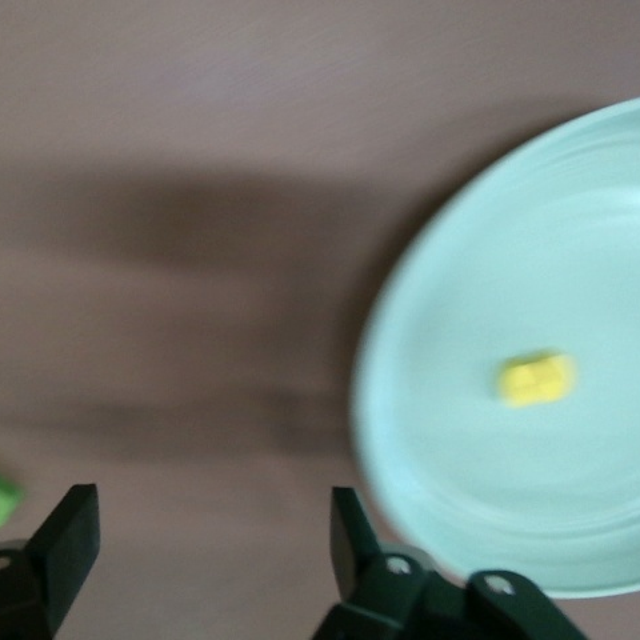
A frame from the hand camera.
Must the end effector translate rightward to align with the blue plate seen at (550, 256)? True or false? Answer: true
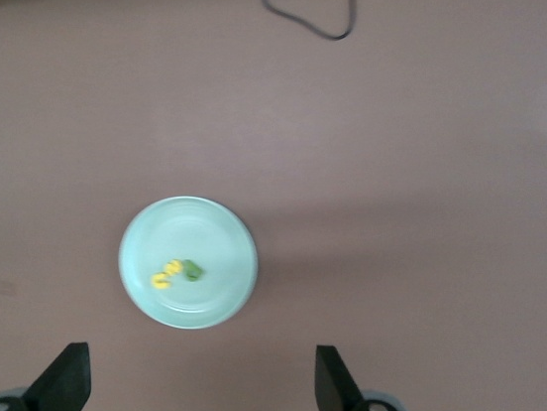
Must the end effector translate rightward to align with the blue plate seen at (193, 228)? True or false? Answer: false
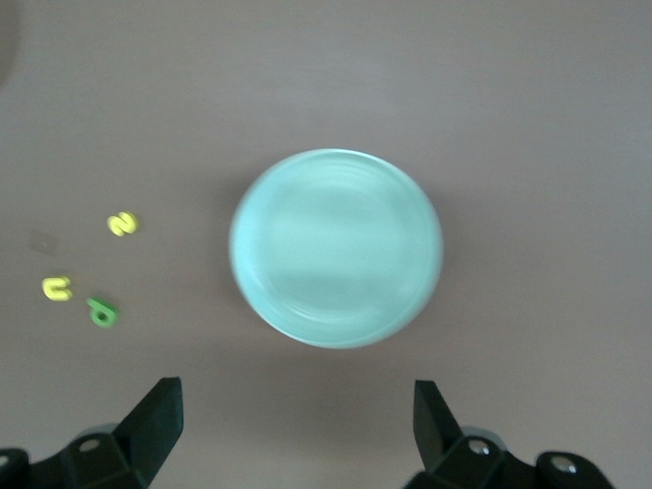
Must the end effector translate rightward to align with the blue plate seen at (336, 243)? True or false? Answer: true
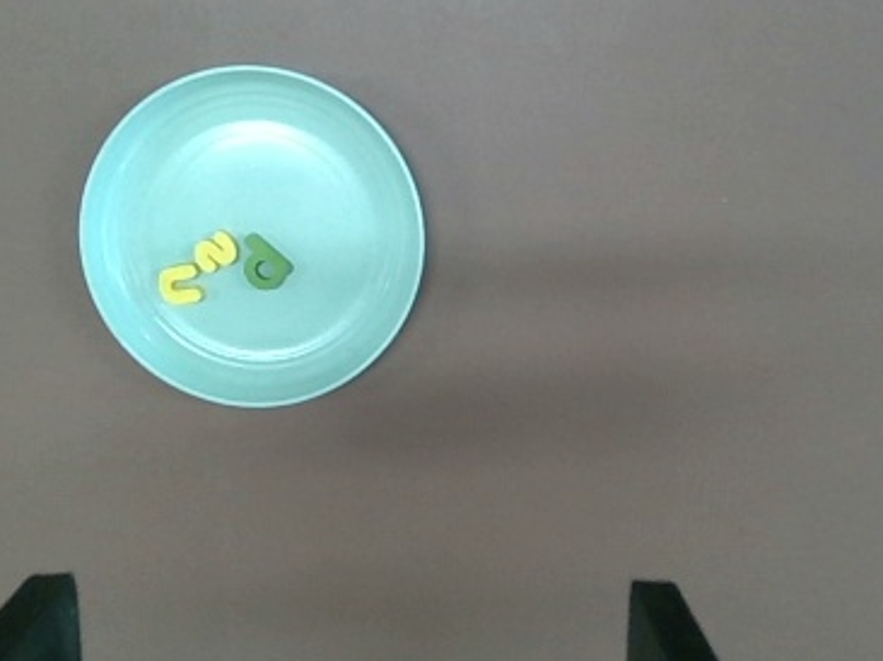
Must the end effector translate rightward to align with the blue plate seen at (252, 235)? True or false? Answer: false
